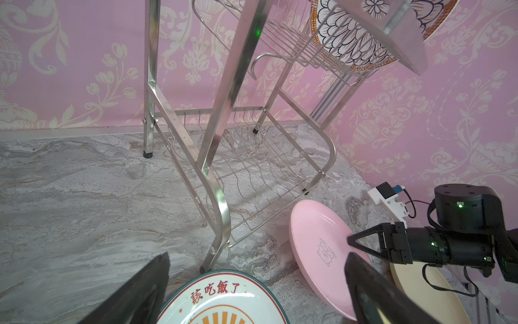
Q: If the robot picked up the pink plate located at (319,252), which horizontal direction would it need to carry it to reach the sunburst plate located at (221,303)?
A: Left
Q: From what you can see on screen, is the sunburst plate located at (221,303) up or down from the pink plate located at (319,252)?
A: Down
